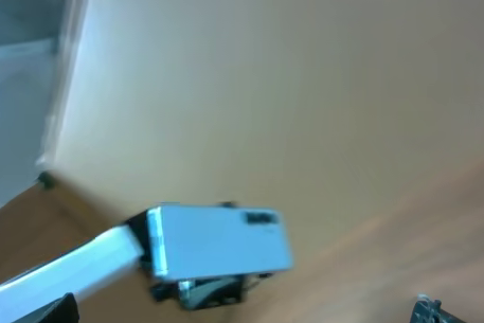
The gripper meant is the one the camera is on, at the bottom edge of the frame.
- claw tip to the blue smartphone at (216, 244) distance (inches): 9.3
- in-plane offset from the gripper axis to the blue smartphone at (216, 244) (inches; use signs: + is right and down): -1.1, 4.4
